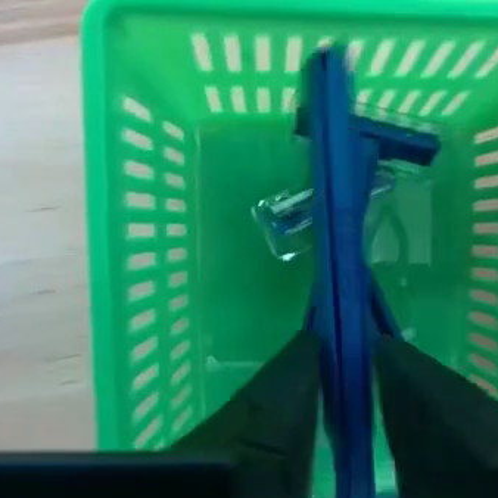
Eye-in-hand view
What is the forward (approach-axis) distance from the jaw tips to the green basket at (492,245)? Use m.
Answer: I'd say 0.042m.
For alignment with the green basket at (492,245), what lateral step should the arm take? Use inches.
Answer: 1.8in to the right, roughly.
